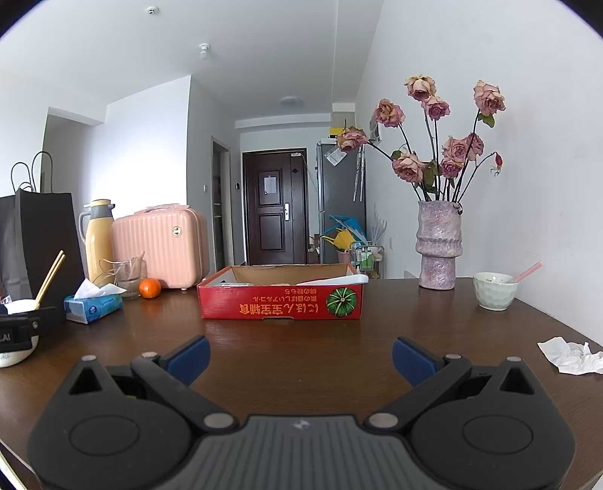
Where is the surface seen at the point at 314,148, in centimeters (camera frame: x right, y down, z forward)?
(20.8, -222.4, 469.2)

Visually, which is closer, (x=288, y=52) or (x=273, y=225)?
(x=288, y=52)

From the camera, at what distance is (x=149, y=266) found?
29.71 inches

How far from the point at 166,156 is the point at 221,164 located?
148.7 centimetres

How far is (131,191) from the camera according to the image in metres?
2.822

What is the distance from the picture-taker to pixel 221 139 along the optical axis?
3.835m

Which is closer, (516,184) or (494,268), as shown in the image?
(516,184)

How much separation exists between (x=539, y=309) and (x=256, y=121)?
16.179 ft

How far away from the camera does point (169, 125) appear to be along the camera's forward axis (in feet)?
8.704

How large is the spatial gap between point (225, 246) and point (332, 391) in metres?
4.203

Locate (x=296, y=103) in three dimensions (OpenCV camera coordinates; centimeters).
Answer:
(-8.8, -259.8, 376.1)

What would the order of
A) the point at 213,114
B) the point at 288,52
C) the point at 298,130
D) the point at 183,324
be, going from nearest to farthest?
the point at 183,324, the point at 288,52, the point at 213,114, the point at 298,130

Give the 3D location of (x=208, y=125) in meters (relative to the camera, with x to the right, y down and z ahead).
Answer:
(-1.268, -1.996, 3.285)

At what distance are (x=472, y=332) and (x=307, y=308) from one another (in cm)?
31.8

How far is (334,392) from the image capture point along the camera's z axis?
311 mm

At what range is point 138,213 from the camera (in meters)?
0.783

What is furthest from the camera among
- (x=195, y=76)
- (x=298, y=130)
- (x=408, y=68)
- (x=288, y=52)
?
(x=298, y=130)

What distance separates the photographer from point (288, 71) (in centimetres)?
272.2

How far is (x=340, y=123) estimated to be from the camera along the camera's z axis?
142.34 inches

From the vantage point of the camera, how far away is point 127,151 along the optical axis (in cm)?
272.5

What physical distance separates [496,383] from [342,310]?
0.475 m

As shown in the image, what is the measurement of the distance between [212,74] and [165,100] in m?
0.640

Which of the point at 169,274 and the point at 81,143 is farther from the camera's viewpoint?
the point at 81,143
